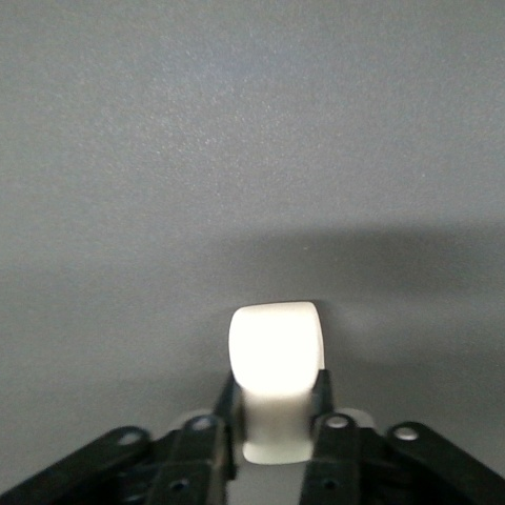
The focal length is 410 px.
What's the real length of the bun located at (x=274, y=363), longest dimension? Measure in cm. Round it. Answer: 6 cm.
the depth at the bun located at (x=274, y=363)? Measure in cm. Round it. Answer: 14 cm.
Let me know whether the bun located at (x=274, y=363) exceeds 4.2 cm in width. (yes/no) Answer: No.
